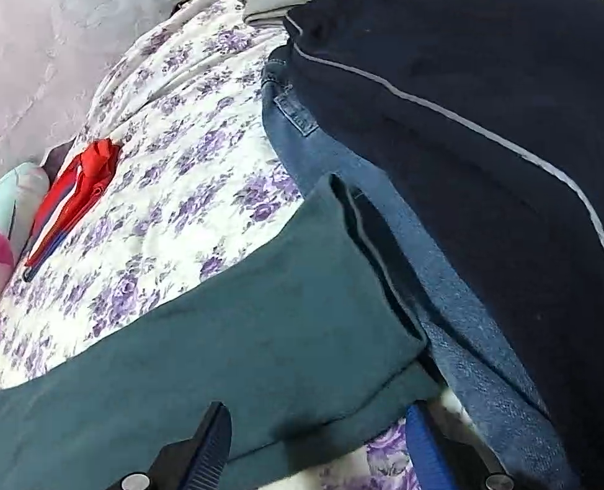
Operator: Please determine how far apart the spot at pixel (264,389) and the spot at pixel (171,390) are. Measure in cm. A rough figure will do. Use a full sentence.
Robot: Measured in 3D, the distance from the spot at pixel (264,389) to the spot at pixel (171,390) is 6 cm.
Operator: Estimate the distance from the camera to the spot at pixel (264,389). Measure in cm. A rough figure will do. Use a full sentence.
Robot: From where the picture was taken, the spot at pixel (264,389) is about 14 cm away.
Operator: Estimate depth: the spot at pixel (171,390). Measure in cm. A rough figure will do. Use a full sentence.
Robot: The range from the camera to the spot at pixel (171,390) is 17 cm.
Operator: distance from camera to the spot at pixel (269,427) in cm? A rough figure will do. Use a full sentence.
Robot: The spot at pixel (269,427) appears at a camera distance of 13 cm.
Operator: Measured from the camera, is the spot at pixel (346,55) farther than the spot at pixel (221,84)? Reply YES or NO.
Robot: NO
